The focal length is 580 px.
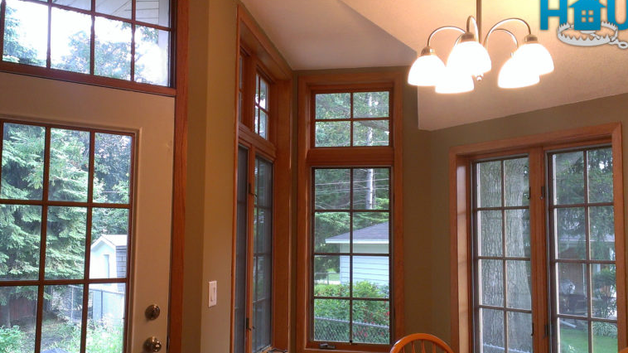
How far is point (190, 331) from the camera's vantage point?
2.51 m

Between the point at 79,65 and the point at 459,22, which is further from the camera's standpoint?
the point at 459,22

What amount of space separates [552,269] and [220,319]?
206 cm

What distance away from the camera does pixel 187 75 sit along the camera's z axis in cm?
258

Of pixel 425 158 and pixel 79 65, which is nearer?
pixel 79 65

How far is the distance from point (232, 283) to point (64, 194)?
1.12m

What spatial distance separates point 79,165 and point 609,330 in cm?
291

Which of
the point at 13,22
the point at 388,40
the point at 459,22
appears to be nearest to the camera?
the point at 13,22

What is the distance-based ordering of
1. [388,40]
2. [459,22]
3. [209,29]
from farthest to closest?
[388,40]
[459,22]
[209,29]

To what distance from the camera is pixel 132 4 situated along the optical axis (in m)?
2.46

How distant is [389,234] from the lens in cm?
436

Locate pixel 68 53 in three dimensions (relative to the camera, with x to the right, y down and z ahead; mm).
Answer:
(-969, -485, 2238)

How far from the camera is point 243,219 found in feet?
11.8

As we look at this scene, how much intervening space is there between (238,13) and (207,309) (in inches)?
62.2

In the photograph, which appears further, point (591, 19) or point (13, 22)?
point (591, 19)

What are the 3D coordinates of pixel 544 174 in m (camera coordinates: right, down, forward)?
(1.42, -0.01, 3.64)

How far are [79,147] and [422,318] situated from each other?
9.26 ft

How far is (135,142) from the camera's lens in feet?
7.80

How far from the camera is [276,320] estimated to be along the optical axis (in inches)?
166

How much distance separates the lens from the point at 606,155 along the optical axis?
3.35 metres

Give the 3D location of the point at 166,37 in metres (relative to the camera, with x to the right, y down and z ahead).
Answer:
(-0.67, -0.62, 2.57)

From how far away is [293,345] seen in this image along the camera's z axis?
427 centimetres

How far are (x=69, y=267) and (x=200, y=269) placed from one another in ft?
1.93
